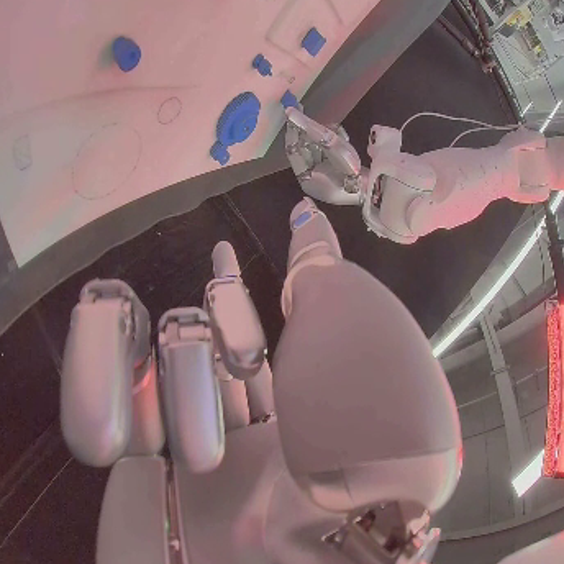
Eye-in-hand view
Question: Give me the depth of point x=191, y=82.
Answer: Maybe 145 mm.

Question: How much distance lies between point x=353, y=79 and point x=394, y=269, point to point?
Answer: About 787 mm apart.

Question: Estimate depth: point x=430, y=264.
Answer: It's about 988 mm away.

